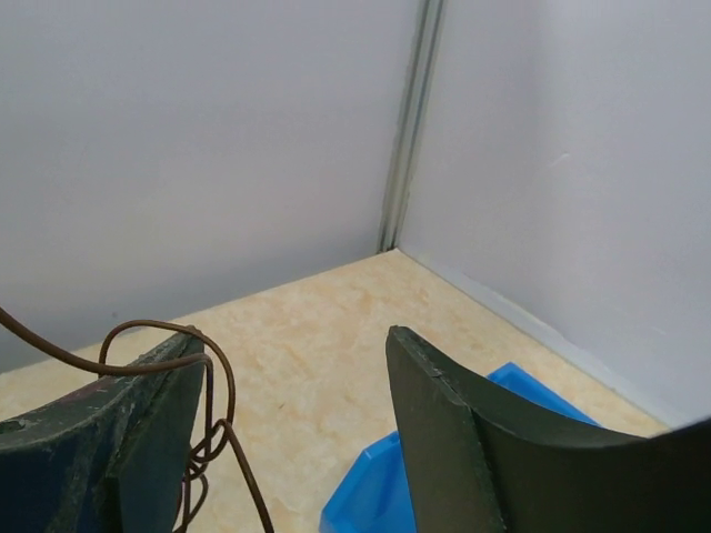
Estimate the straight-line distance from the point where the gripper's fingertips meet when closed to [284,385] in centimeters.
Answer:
45.7

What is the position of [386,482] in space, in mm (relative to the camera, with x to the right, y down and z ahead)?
(26, 190, 423)

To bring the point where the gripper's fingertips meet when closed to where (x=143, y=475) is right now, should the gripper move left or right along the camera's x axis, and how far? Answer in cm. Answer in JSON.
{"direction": "left", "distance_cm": 2.3}

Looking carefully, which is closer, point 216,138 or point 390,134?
point 216,138

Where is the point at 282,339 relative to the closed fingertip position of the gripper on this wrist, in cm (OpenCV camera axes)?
(-8.3, 7.9, 50.7)

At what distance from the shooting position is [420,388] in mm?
112

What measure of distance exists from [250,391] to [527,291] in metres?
0.452

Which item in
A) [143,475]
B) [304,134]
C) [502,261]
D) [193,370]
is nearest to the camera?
[143,475]

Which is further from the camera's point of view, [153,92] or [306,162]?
[306,162]

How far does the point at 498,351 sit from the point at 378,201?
34.7 centimetres

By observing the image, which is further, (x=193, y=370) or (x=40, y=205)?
(x=40, y=205)

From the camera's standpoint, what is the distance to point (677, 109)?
22.25 inches

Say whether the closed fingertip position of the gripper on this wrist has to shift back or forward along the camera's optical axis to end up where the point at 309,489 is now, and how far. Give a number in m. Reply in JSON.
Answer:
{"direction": "forward", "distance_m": 0.325}

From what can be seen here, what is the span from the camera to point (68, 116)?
1.642 ft

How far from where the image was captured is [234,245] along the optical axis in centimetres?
72.8

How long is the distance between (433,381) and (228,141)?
605 mm

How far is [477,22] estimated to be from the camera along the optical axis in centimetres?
71.2

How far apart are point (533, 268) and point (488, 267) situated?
0.080 metres

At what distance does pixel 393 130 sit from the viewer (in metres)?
0.834

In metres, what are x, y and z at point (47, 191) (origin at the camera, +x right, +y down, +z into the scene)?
(-0.356, -0.087, 0.521)

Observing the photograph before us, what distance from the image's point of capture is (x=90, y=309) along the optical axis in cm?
62.1

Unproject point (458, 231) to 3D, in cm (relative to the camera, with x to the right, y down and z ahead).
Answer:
(17.2, -5.9, 83.7)

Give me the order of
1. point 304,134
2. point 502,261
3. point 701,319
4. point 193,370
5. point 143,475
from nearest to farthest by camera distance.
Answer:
point 143,475
point 193,370
point 701,319
point 304,134
point 502,261

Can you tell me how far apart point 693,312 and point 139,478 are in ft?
2.223

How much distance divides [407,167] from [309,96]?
0.244 meters

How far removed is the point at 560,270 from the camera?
719 mm

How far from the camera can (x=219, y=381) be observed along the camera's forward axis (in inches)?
22.54
